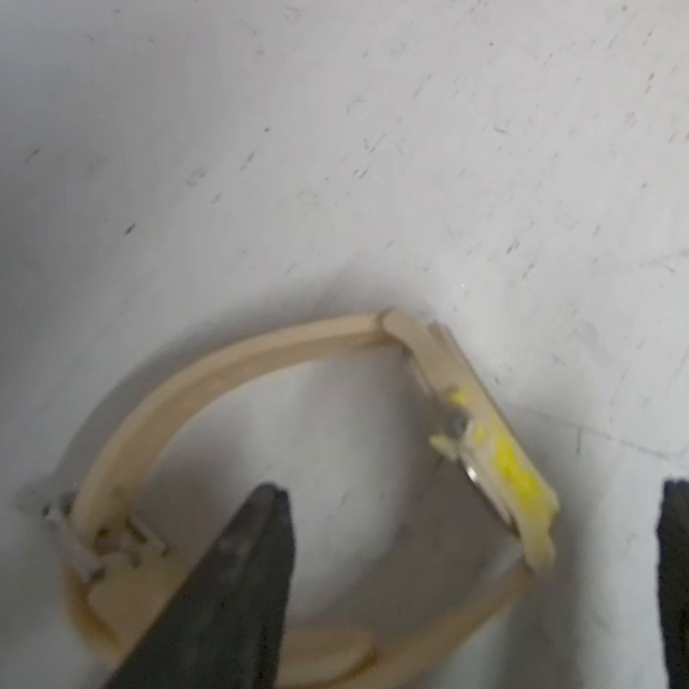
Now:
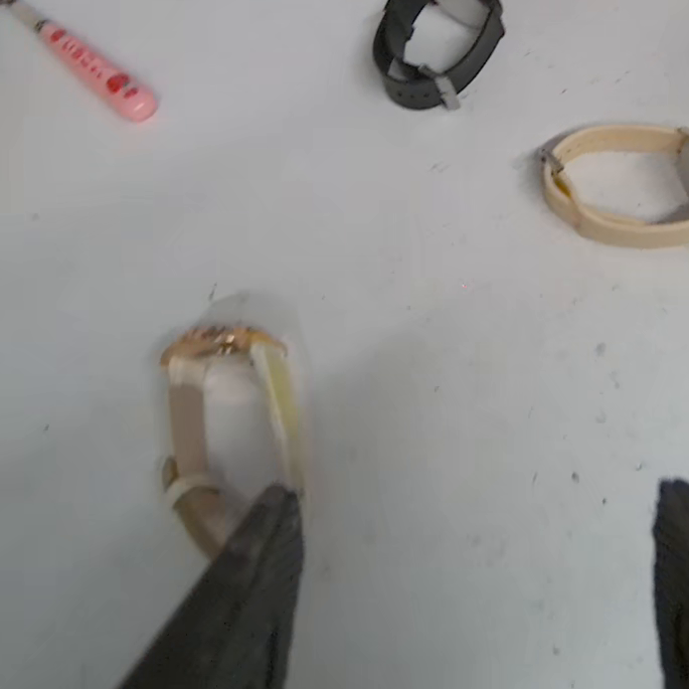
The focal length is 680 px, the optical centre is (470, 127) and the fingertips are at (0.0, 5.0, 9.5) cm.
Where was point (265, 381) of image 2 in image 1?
out of view
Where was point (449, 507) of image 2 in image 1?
out of view
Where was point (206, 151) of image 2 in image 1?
out of view
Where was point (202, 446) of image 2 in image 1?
out of view
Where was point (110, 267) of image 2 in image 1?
out of view
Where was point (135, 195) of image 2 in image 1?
out of view
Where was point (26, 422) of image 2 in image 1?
out of view
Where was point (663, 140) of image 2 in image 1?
[352, 340]
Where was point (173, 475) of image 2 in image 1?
out of view
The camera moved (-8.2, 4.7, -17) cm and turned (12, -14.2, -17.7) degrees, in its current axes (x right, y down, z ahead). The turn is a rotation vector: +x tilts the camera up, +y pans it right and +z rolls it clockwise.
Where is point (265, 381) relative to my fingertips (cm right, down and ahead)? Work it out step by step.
Same point in image 1: out of view, so can't triangulate
Estimated depth ≈ 21.1 cm
Right of the camera ≈ -6.4 cm
Down from the camera ≈ 7.4 cm
Offset = (right, down, depth) - fingertips = (-6.4, 7.4, 21.1) - (0.0, 5.0, 9.5) = (-6.4, 2.4, 11.6) cm
Would the fingertips close on that exact spot? no
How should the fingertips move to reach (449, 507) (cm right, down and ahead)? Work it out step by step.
Same point in image 1: out of view, so can't triangulate
Estimated depth ≈ 21.4 cm
Right of the camera ≈ -0.7 cm
Down from the camera ≈ 11.2 cm
Offset = (right, down, depth) - fingertips = (-0.7, 11.2, 21.4) - (0.0, 5.0, 9.5) = (-0.7, 6.2, 11.9) cm
Would the fingertips close on that exact spot? no
